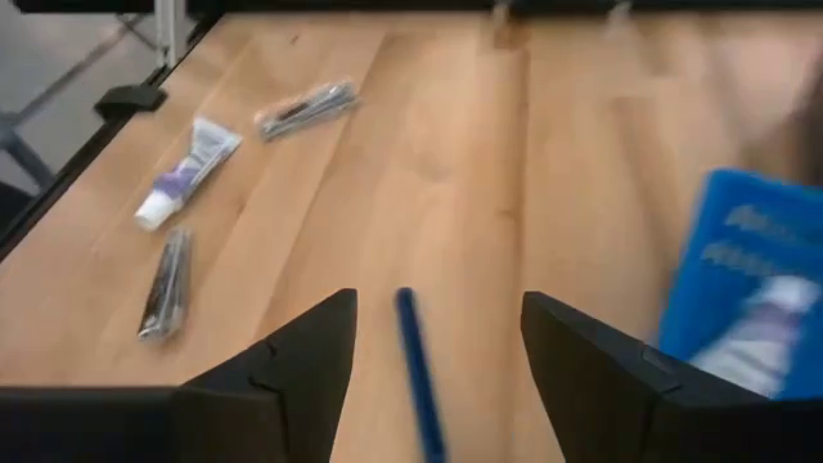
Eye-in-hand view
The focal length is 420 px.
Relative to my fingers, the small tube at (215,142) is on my left.
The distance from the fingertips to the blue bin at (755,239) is 18.4 cm.
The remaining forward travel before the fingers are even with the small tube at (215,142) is 21.7 cm.
